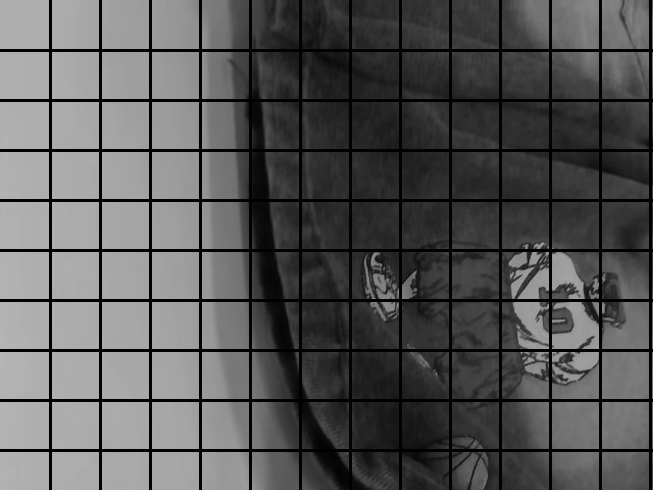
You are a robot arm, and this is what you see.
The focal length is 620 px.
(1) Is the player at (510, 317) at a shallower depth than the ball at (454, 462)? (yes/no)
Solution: no
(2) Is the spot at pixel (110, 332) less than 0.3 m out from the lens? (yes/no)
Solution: yes
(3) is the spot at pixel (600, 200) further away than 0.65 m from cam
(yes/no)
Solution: no
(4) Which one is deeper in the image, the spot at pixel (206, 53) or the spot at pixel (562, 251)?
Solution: the spot at pixel (562, 251)
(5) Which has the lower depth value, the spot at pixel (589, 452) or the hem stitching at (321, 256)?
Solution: the hem stitching at (321, 256)
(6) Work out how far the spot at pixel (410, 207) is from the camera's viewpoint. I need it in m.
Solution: 0.220 m
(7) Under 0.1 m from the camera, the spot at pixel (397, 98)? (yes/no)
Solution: no
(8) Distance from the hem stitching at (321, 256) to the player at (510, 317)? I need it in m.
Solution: 0.096 m
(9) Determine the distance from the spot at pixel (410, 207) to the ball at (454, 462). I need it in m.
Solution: 0.086 m
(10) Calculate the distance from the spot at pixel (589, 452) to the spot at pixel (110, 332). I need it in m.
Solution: 0.207 m
